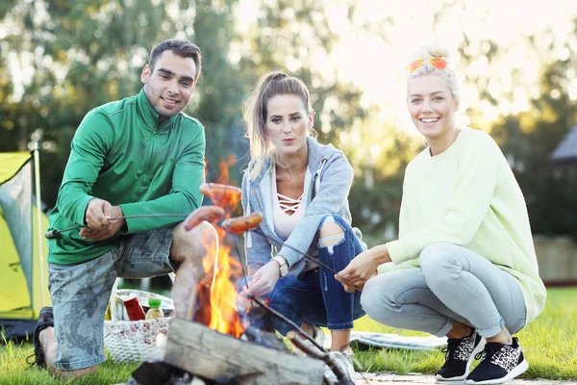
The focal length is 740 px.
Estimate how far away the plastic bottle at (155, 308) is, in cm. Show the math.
Edges: (154, 298), (154, 319)
Physical size ≈ 11.9 cm
Apparent size = 319 - 298 = 21 px
Depth = focal length * physical size / apparent size = 740 * 11.9 / 21 = 419.3 cm
